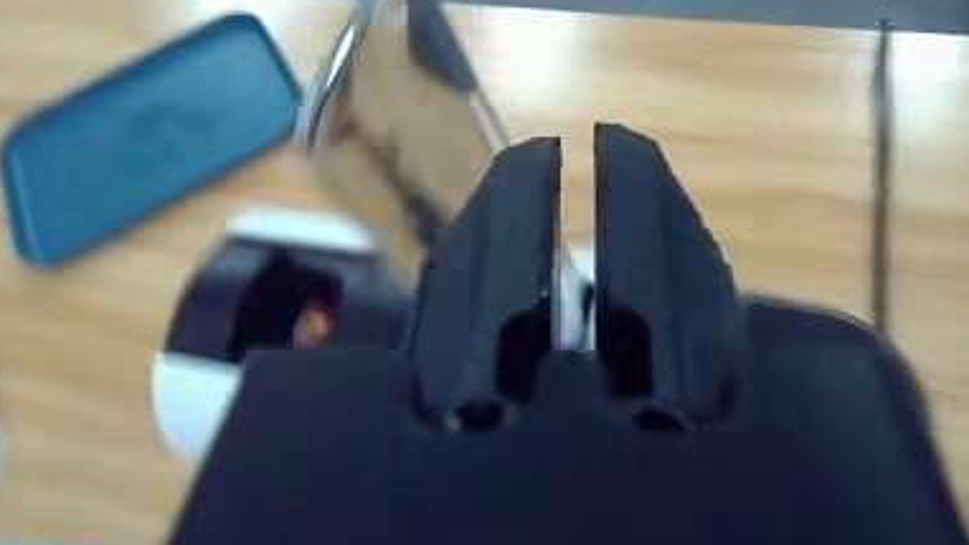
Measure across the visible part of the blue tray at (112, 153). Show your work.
True span ≈ 24.1 cm
Edge pixels: (9, 210), (282, 59)
Span in the image = √((282 − 9)² + (210 − 59)²) = 312 px
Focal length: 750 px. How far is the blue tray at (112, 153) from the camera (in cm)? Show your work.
Depth = focal length × true span / span in the image = 750 × 24.1 / 312 = 57.9 cm
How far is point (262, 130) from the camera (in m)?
0.603
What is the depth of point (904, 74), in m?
0.544
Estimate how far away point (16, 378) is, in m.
0.512
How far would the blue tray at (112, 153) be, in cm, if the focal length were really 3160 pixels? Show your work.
Depth = focal length × true span / span in the image = 3160 × 24.1 / 312 = 244.1 cm
